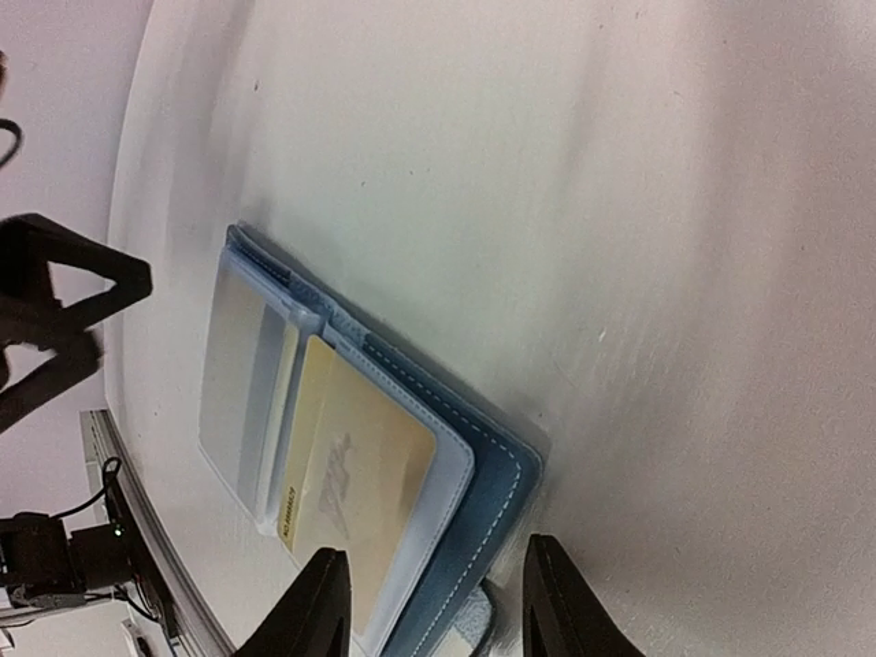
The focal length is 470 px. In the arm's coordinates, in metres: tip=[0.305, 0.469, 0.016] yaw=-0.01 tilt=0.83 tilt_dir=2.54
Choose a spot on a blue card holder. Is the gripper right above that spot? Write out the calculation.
Blue card holder: at (507, 475)
Going straight down, the gripper lands at: (453, 553)
Gap right in the image ≈ 0.012 m
Gap up in the image ≈ 0.021 m
Image right, in the arm's axes = (cos(yaw), sin(yaw)) = (cos(-0.01), sin(-0.01)) = (1.000, -0.010)
Image up, in the arm's axes = (-sin(yaw), cos(yaw)) = (0.010, 1.000)
Move = gap right · image right + gap up · image up = 0.012 · (1.000, -0.010) + 0.021 · (0.010, 1.000) = (0.012, 0.021) m
Goal = tip + move = (0.305, 0.469) + (0.012, 0.021) = (0.317, 0.490) m
Length of the move = √(0.012² + 0.021²) = 0.024 m
Lined up (within 0.02 m)? 0.024 ≥ 0.02, so no
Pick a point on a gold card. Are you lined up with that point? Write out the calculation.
Gold card: at (370, 451)
Going straight down, the gripper lands at: (453, 553)
Gap right in the image ≈ -0.025 m
Gap up in the image ≈ 0.021 m
Image right, in the arm's axes = (cos(yaw), sin(yaw)) = (cos(-0.01), sin(-0.01)) = (1.000, -0.010)
Image up, in the arm's axes = (-sin(yaw), cos(yaw)) = (0.010, 1.000)
Move = gap right · image right + gap up · image up = -0.025 · (1.000, -0.010) + 0.021 · (0.010, 1.000) = (-0.025, 0.021) m
Goal = tip + move = (0.305, 0.469) + (-0.025, 0.021) = (0.280, 0.490) m
Length of the move = √((-0.025)² + 0.021²) = 0.033 m
Lined up (within 0.02 m)? 0.033 ≥ 0.02, so no
